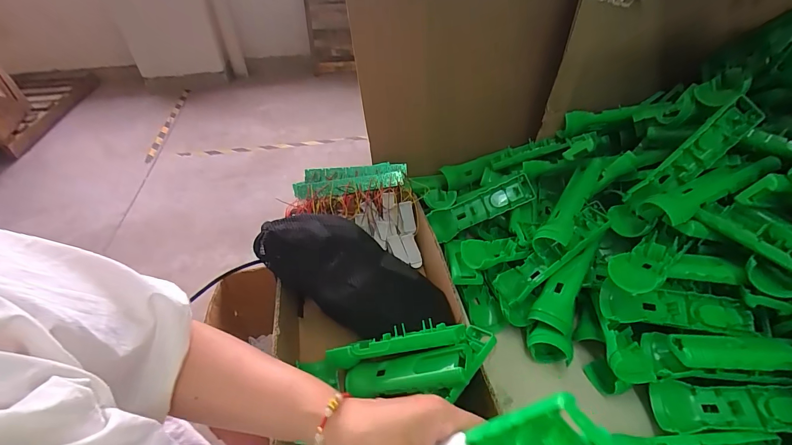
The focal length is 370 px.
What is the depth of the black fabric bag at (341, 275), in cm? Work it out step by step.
Edges: (267, 221), (420, 328)
Real span ≈ 26.0 cm
Apparent span = √((420 − 267)² + (328 − 221)²) = 187 px
Depth = focal length × real span / apparent span = 370 × 26.0 / 187 = 51.4 cm
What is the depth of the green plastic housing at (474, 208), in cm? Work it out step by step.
Edges: (432, 230), (530, 182)
Real span ≈ 17.0 cm
Apparent span = √((530 − 432)² + (230 − 182)²) = 109 px
Depth = focal length × real span / apparent span = 370 × 17.0 / 109 = 57.7 cm
